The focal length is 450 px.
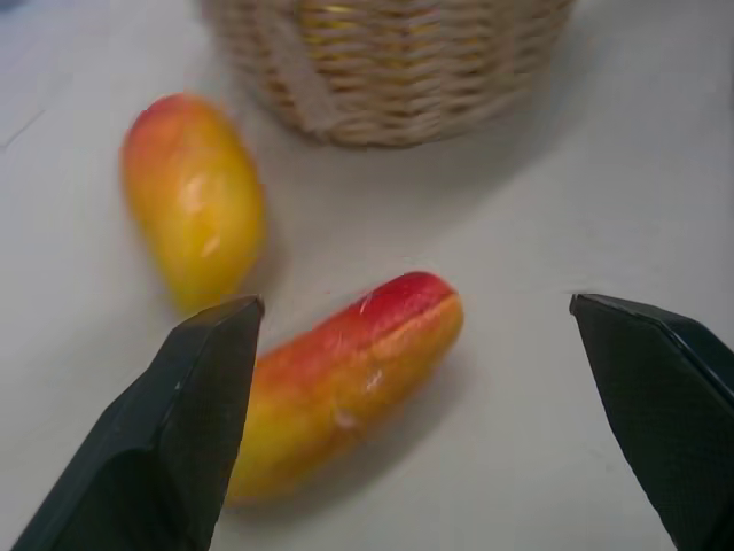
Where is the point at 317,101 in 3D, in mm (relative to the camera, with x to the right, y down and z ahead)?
(-23, -84, 214)

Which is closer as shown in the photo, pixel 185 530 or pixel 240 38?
pixel 185 530

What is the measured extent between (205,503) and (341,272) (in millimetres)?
153

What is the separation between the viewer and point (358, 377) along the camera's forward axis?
0.15 meters

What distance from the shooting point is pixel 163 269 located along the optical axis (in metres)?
0.19

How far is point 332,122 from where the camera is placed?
8.77 inches

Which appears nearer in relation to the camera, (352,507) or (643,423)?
(643,423)

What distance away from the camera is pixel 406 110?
0.21m

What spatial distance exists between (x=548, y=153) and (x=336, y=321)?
155mm

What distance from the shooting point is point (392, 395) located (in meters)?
0.15

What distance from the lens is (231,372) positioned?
8.1cm

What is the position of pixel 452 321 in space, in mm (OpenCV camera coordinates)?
(30, 15, 156)

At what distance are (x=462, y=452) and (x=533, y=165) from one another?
0.15 meters

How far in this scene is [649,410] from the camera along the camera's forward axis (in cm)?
7.5

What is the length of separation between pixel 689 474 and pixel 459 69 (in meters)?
0.17

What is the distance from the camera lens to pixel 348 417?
0.15m

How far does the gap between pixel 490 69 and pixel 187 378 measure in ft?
0.60

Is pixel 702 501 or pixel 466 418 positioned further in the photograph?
pixel 466 418

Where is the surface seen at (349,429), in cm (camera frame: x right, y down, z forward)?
(-0.6, 5.0, 14.8)

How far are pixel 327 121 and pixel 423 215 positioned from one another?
0.07m

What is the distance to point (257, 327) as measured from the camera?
0.10 m

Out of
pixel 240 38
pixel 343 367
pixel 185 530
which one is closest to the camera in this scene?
pixel 185 530

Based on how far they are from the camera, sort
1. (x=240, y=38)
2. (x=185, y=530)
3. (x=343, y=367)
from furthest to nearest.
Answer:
1. (x=240, y=38)
2. (x=343, y=367)
3. (x=185, y=530)
